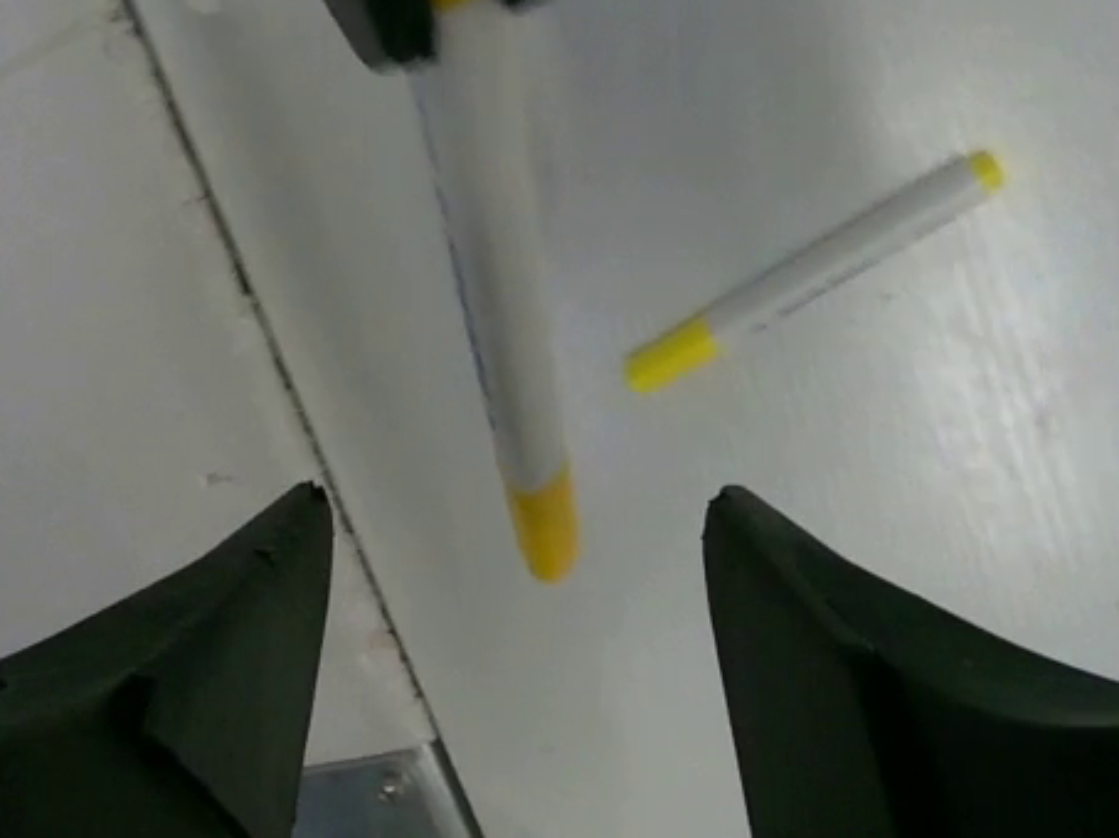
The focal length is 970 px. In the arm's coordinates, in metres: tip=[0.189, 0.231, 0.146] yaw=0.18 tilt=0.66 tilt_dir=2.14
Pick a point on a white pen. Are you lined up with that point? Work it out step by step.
White pen: at (891, 227)
Where the gripper would land if it went straight down: (530, 491)
Offset right in the picture ≈ 0.062 m
Offset up in the picture ≈ 0.025 m
Picture right, in the arm's axes = (cos(yaw), sin(yaw)) = (cos(0.18), sin(0.18)) = (0.984, 0.179)
Picture up, in the arm's axes = (-sin(yaw), cos(yaw)) = (-0.179, 0.984)
Move = offset right × picture right + offset up × picture up = 0.062 × (0.984, 0.179) + 0.025 × (-0.179, 0.984) = (0.057, 0.036) m
Target = tip + move = (0.189, 0.231) + (0.057, 0.036) = (0.246, 0.267) m
Distance to move = √(0.057² + 0.036²) = 0.067 m
Lined up (within 0.02 m)? 0.067 ≥ 0.02, so no
